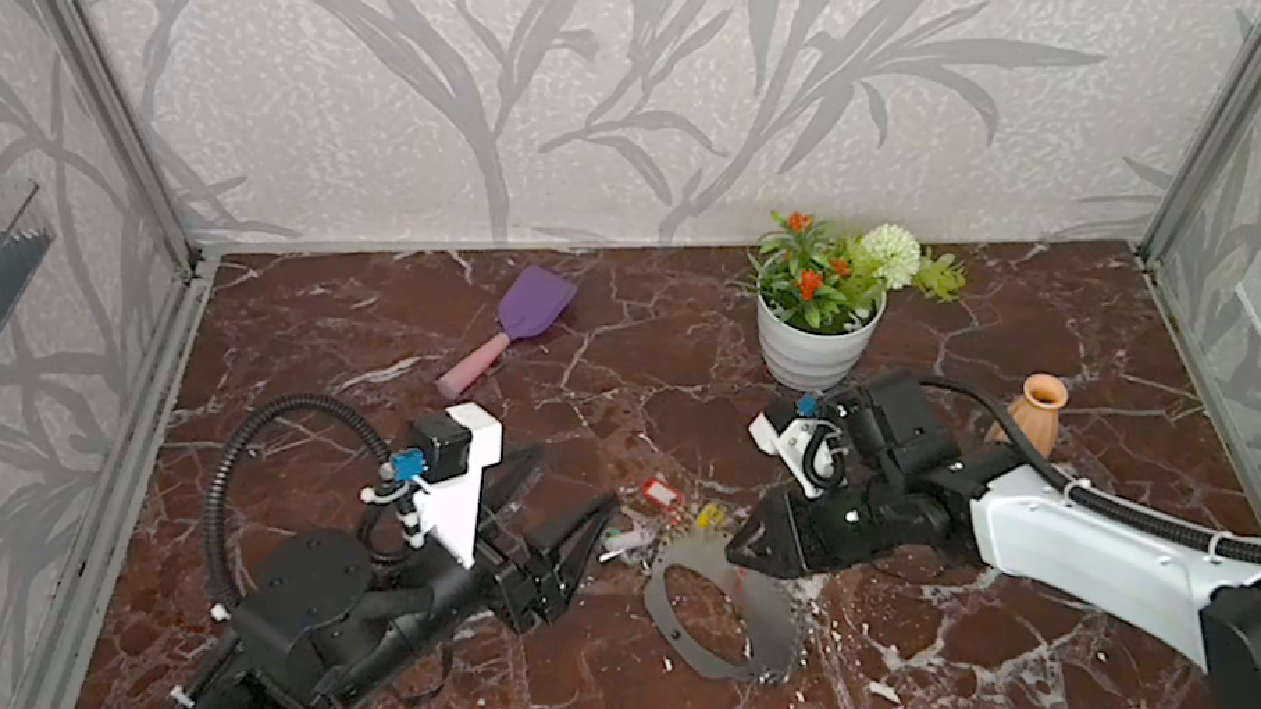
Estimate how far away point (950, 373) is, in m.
1.115
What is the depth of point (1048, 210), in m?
1.242
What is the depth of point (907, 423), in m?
0.733
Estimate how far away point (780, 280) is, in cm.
99.9
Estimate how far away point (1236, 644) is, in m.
0.465
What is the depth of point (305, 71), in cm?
108.1
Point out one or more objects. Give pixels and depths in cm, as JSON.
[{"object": "white pot with flowers", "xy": [819, 299], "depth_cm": 99.5}, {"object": "purple pink toy spatula", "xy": [537, 299], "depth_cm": 117.5}]
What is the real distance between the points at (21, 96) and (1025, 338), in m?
1.064
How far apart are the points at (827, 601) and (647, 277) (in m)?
0.441
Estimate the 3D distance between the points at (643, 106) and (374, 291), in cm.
37.8
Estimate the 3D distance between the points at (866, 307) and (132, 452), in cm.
78.8
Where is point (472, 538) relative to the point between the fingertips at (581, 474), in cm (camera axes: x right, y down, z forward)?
-6.1, 2.7, -8.3
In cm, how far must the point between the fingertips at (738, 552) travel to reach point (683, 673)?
12.1
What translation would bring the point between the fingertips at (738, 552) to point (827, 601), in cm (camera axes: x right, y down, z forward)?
8.9, 5.8, 6.2
